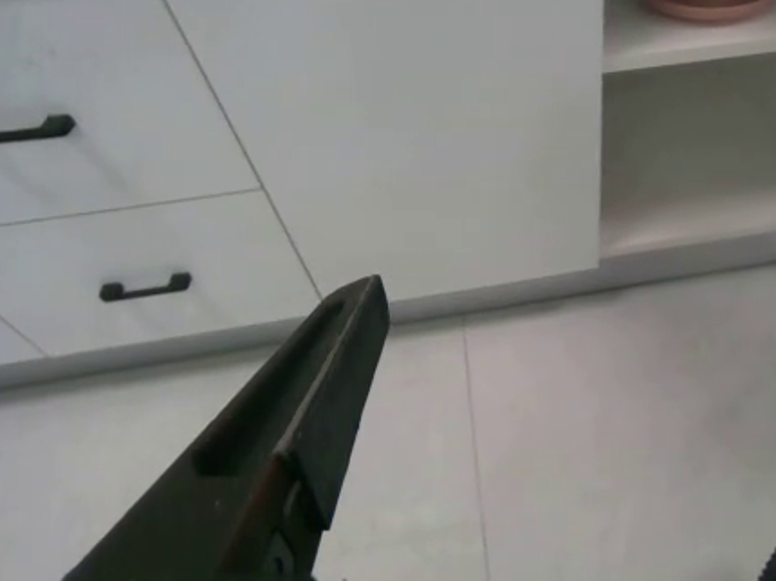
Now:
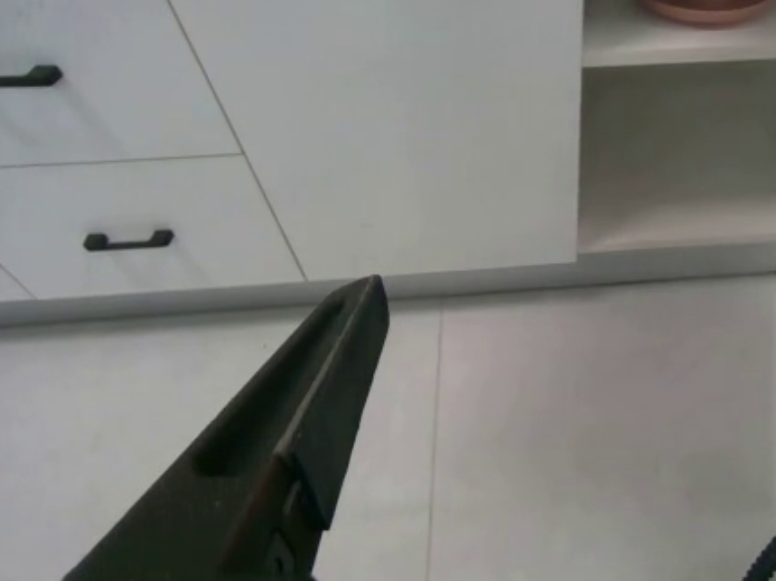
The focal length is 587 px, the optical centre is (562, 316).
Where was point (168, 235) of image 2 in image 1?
[186, 278]
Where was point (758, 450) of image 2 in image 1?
out of view
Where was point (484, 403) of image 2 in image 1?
[520, 417]
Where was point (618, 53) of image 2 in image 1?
[634, 57]
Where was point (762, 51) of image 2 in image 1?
[773, 44]
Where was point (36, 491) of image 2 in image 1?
[72, 554]
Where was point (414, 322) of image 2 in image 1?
[439, 342]
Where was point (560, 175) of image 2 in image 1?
[581, 183]
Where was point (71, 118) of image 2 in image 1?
[84, 167]
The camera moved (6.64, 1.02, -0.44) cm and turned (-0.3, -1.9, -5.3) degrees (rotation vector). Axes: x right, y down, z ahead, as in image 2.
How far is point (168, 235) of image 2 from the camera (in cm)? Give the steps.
Match in image 1: (186, 278)
Lens distortion: small
Corrected for the turn = (186, 278) rotated by (0.3, 1.9, 5.3) degrees = (218, 243)
Shift in x = 218 - 168 = 50 px
Pixels from centre = 218 - 562 = -344 px
Depth = (focal length * move right - pixels from centre * move ahead) / shift = (587 * 6.64 - (-344) * (-0.44)) / 50 = (3897.68 - 151.36) / 50 = 3746.32 / 50 = 74.9 cm
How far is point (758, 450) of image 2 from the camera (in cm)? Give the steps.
Match in image 1: out of view, so can't triangulate
Depth ~ 79.4 cm
